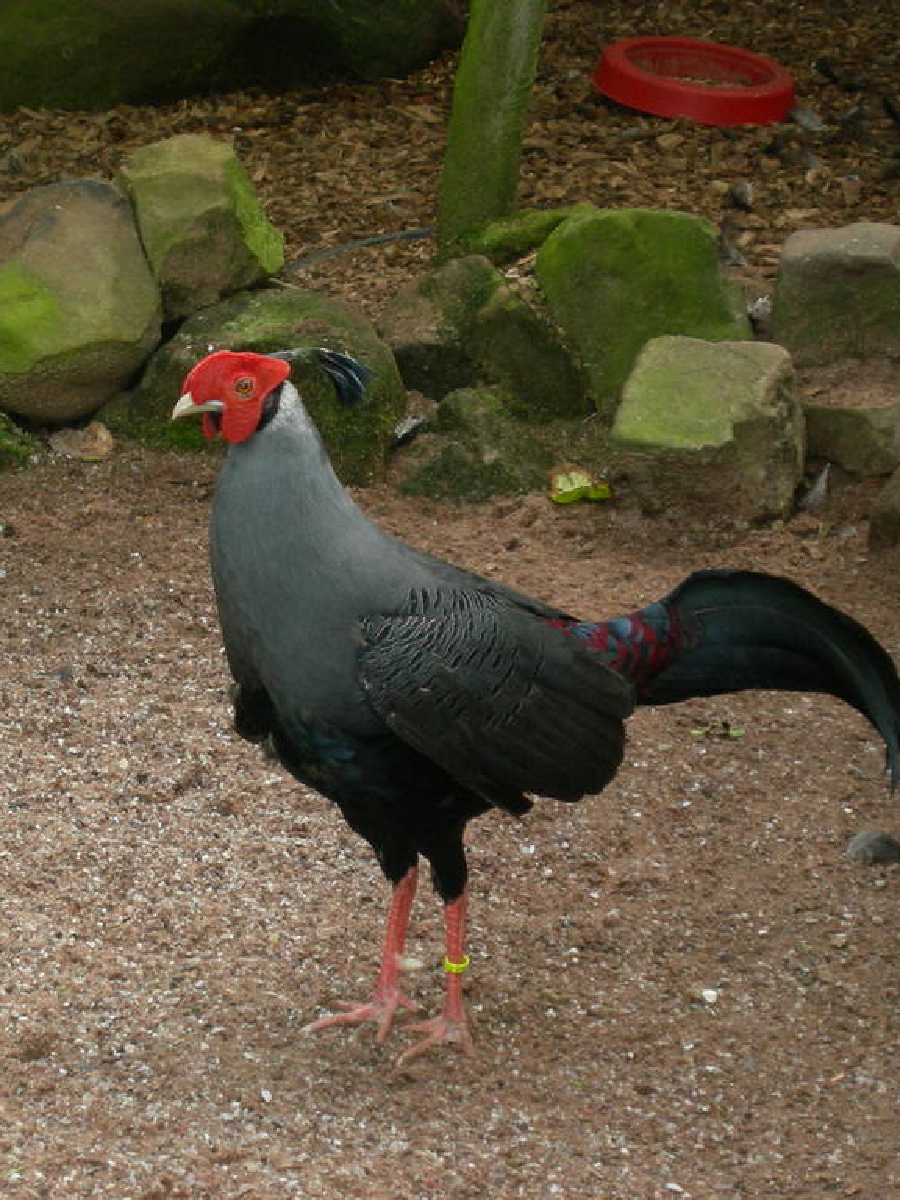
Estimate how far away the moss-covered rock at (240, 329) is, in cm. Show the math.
Endpoints: (144, 367), (406, 414)
Real span ≈ 22.9 cm
Apparent span = √((406 − 144)² + (414 − 367)²) = 266 px
Focal length ≈ 5810 px
Distance from the camera = focal length × real span ÷ apparent span = 5810 × 22.9 ÷ 266 = 500.2 cm
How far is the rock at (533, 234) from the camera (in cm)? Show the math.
Endpoints: (472, 253), (587, 205)
Real span ≈ 11.4 cm
Apparent span = √((587 − 472)² + (253 − 205)²) = 125 px
Distance from the camera = focal length × real span ÷ apparent span = 5810 × 11.4 ÷ 125 = 529.9 cm
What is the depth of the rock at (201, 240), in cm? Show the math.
Endpoints: (174, 136), (229, 295)
Real span ≈ 15.2 cm
Apparent span = √((229 − 174)² + (295 − 136)²) = 168 px
Distance from the camera = focal length × real span ÷ apparent span = 5810 × 15.2 ÷ 168 = 525.7 cm
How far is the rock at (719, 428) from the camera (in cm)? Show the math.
Endpoints: (609, 430), (806, 430)
Real span ≈ 16.6 cm
Apparent span = 806 − 609 = 197 px
Distance from the camera = focal length × real span ÷ apparent span = 5810 × 16.6 ÷ 197 = 489.6 cm
